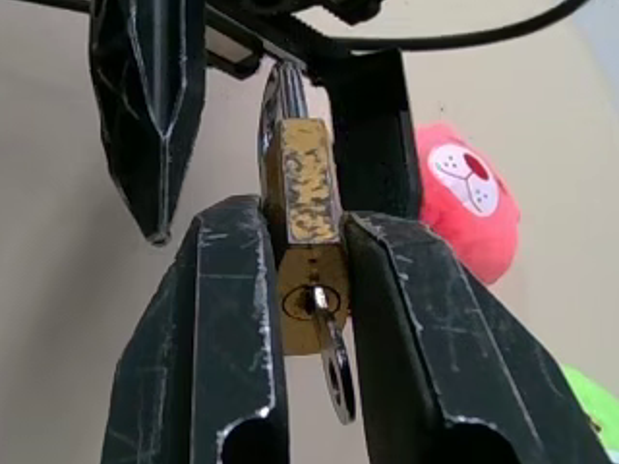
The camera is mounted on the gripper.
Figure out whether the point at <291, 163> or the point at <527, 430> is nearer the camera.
The point at <527, 430>

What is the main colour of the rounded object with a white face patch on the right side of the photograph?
The rounded object is mainly pinkish red.

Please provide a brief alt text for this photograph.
A worn brass padlock with a key inserted is positioned between two scuffed dark gripper fingers.

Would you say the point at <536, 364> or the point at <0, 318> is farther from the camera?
The point at <0, 318>

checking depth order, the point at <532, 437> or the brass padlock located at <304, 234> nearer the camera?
The point at <532, 437>

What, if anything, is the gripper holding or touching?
A brass padlock

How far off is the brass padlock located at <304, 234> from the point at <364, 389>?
21 mm

